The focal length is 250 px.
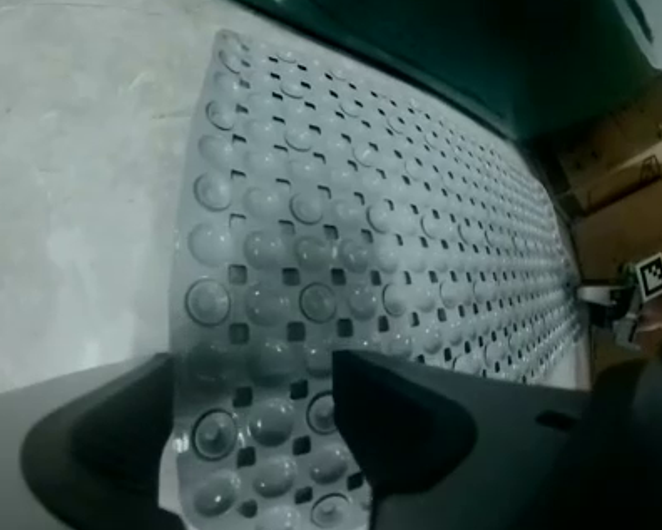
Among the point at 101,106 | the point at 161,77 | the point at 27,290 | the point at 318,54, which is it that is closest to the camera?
the point at 27,290

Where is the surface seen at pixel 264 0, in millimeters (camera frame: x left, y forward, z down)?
(52, 185, -291)

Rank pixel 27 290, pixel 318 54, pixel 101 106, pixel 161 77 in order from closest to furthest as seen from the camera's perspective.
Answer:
pixel 27 290 < pixel 101 106 < pixel 161 77 < pixel 318 54

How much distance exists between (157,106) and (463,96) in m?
0.455

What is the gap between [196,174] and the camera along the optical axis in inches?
3.83

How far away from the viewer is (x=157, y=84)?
0.119m

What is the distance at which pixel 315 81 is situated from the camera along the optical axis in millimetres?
145

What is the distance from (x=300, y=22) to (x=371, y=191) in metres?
0.242

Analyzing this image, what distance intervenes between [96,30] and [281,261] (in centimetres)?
26.2

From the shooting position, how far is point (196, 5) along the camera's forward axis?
0.161 meters

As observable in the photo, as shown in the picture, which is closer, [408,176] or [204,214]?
[204,214]

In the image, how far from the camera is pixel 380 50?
266 mm

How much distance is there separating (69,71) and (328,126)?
0.647 ft

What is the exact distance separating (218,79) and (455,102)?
42.8 centimetres

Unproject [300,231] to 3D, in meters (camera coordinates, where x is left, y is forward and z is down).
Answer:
(0.014, 0.117, -0.016)

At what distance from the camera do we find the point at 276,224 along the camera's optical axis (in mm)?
112

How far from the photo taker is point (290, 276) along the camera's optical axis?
112mm

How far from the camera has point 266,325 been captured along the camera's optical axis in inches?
4.08

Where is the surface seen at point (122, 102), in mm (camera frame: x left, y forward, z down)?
(128, 104, -104)

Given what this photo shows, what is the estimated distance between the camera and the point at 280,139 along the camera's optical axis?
0.122m

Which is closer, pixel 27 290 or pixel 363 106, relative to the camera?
pixel 27 290

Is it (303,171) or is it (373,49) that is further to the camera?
(373,49)

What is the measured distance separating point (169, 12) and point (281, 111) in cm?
20.4
